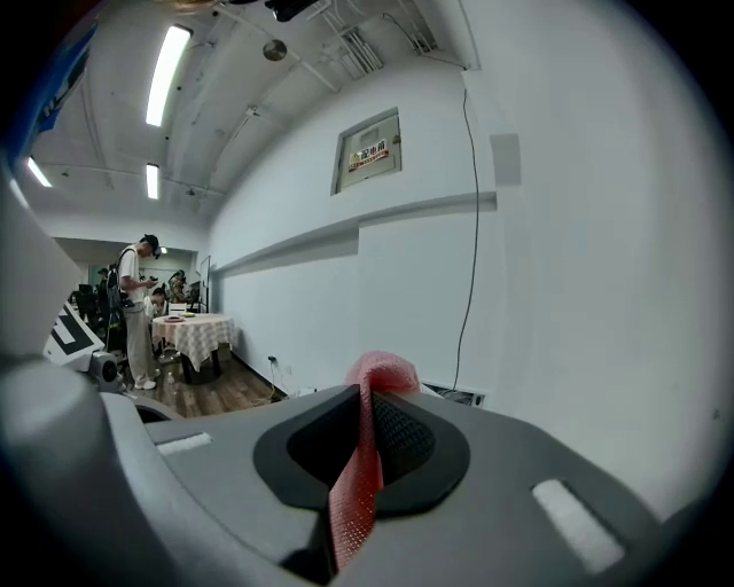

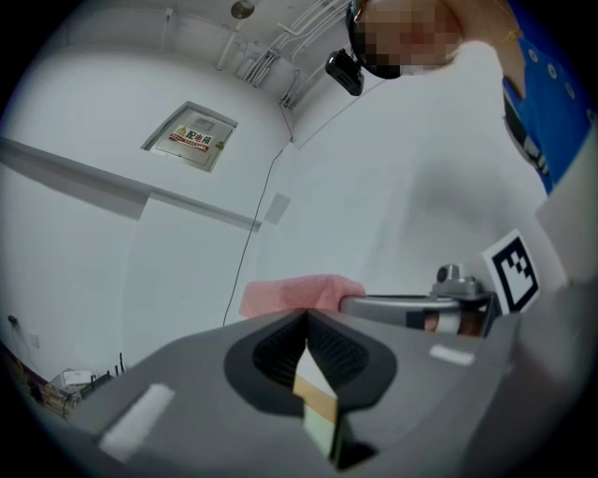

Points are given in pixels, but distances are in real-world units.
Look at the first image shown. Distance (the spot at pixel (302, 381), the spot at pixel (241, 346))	1.44m
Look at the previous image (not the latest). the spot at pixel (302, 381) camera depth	1.33m
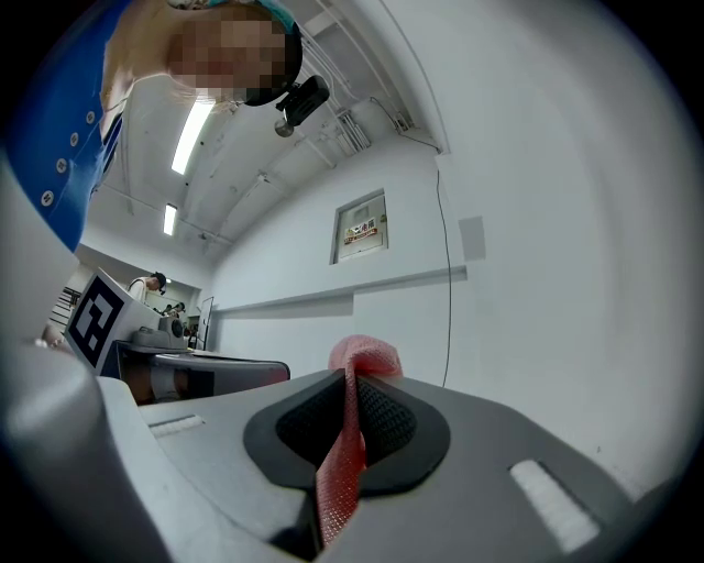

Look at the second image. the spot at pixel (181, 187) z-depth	0.60m
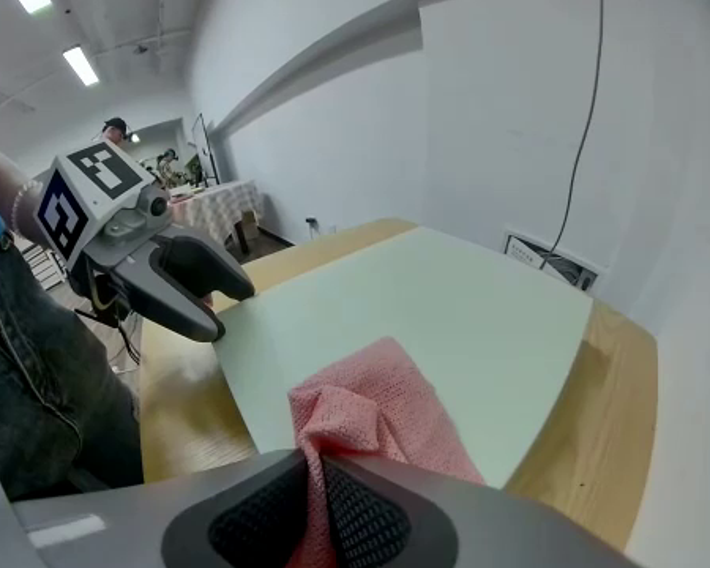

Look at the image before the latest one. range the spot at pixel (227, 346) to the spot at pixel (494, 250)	3.40m
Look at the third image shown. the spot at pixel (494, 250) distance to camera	0.50m
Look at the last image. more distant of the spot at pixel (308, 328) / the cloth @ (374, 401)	The spot at pixel (308, 328)
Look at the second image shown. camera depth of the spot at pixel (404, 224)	0.34m
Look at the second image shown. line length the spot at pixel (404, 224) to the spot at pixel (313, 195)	0.46m
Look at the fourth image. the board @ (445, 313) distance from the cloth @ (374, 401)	0.11m
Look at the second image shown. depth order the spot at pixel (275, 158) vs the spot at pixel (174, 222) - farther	The spot at pixel (275, 158)
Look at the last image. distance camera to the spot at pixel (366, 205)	1.36m
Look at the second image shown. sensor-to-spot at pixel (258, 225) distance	0.89m
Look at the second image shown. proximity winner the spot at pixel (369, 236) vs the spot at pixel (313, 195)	The spot at pixel (369, 236)
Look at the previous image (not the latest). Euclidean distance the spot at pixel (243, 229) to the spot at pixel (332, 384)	3.92m
